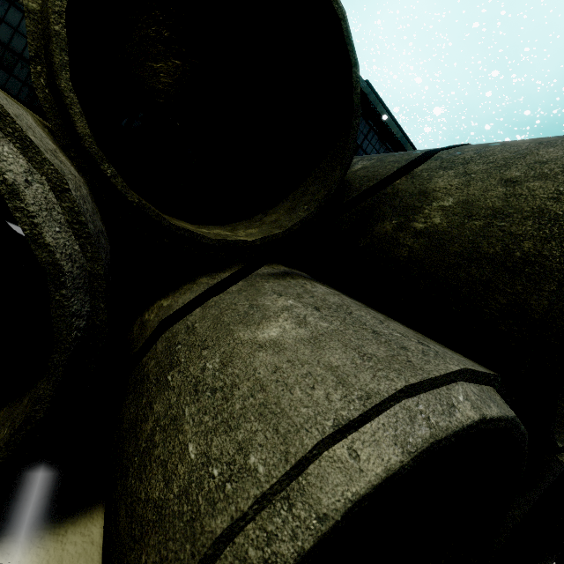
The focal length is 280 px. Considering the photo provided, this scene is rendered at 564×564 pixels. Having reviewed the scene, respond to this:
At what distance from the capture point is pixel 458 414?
927 mm

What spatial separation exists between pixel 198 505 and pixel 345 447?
434mm

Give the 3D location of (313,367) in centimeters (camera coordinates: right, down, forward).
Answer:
(11, 31, 101)

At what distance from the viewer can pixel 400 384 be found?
2.91ft

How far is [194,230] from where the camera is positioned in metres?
1.93

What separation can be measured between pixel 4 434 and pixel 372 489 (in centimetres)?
148

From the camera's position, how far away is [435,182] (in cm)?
190

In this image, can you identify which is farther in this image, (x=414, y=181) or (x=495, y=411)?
(x=414, y=181)

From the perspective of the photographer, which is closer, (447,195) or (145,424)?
(145,424)

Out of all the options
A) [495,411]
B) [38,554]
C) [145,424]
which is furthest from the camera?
[38,554]

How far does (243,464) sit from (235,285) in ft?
3.67

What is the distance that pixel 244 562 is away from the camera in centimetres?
69

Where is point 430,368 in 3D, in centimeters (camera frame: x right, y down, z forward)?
(52, 31, 100)

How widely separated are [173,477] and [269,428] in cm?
36

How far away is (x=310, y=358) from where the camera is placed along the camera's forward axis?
3.49ft

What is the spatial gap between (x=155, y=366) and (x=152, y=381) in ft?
0.30

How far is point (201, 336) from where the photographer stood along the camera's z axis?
4.63ft

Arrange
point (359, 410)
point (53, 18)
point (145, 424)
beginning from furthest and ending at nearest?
point (53, 18)
point (145, 424)
point (359, 410)

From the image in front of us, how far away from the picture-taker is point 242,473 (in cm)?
78

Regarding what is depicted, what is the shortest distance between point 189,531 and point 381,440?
577mm

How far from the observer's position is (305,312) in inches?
53.8

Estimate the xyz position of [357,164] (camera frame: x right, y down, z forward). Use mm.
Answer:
(756, -1181, 2830)
